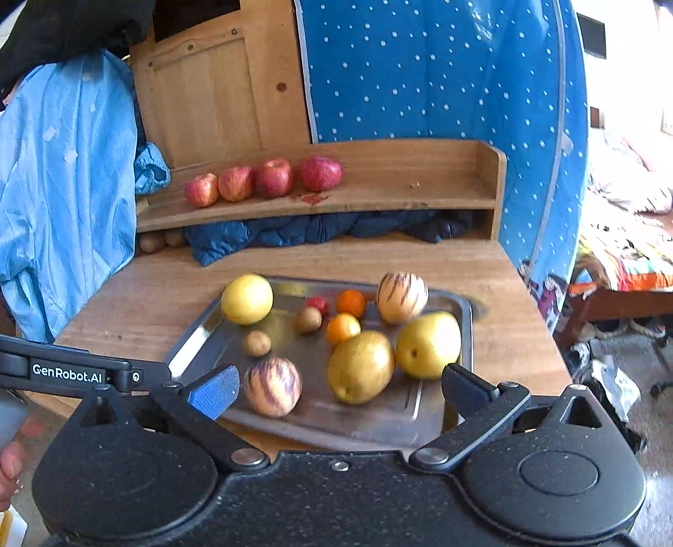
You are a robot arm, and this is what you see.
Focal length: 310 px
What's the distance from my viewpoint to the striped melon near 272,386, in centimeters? It's roughly 22.7 cm from the lens.
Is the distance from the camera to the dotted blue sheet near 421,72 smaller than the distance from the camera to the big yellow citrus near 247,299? Nope
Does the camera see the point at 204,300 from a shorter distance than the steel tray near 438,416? Nope
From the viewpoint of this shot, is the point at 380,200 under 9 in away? Nope
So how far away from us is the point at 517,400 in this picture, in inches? 3.0 in.
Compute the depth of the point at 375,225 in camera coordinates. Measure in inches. Its depth is about 18.8 in.
